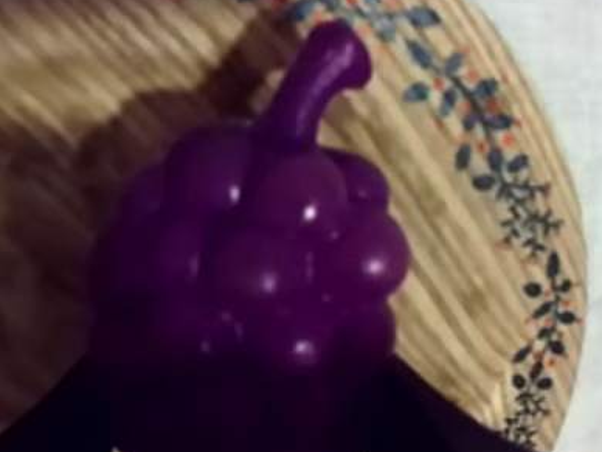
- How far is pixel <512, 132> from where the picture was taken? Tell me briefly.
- Its depth is about 16.7 cm.
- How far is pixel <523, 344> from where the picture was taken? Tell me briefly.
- Its depth is about 19.2 cm.
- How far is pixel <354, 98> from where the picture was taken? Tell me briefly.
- Its depth is about 15.2 cm.
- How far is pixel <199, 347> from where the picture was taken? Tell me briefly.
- Its depth is about 10.8 cm.
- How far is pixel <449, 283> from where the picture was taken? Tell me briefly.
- Its depth is about 17.9 cm.
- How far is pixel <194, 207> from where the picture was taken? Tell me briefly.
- Its depth is about 11.0 cm.
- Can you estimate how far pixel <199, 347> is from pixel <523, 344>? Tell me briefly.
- About 12.8 cm apart.
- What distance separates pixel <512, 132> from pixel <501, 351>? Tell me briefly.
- It's about 7.3 cm.
